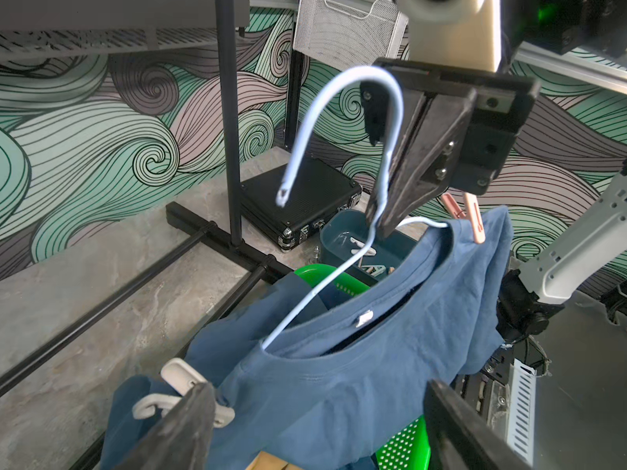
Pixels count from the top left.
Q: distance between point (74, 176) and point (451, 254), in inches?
25.9 inches
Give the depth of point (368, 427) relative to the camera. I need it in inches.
11.3 inches
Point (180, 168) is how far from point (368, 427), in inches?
26.7 inches
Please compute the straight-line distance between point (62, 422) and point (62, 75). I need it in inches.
19.3 inches
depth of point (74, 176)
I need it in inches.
20.4 inches
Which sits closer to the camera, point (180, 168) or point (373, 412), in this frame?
point (373, 412)
